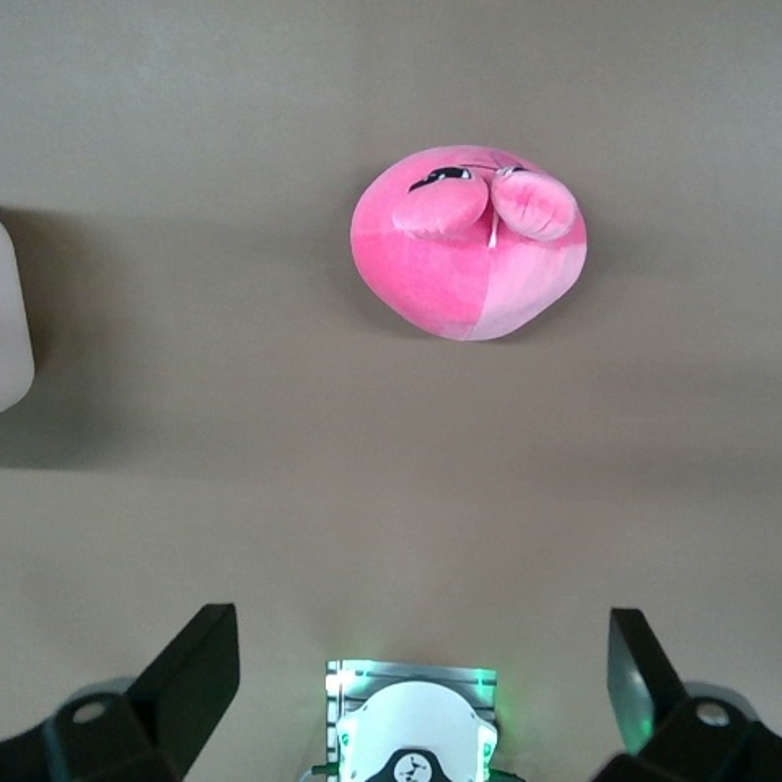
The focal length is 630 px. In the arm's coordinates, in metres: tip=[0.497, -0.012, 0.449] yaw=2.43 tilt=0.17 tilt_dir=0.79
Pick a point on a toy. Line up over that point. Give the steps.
Toy: at (466, 237)
Spot straight below the gripper: (462, 321)
Offset right in the picture ≈ 0.008 m
Offset up in the picture ≈ 0.085 m
Picture right, in the arm's axes = (cos(yaw), sin(yaw)) = (cos(2.43), sin(2.43)) = (-0.757, 0.653)
Picture up, in the arm's axes = (-sin(yaw), cos(yaw)) = (-0.653, -0.757)
Move = offset right × picture right + offset up × picture up = 0.008 × (-0.757, 0.653) + 0.085 × (-0.653, -0.757) = (-0.062, -0.059) m
Target = tip + move = (0.497, -0.012) + (-0.062, -0.059) = (0.435, -0.071) m
Distance to move = √((-0.062)² + (-0.059)²) = 0.086 m
Lined up already (within 0.02 m)? 0.086 ≥ 0.02, so no
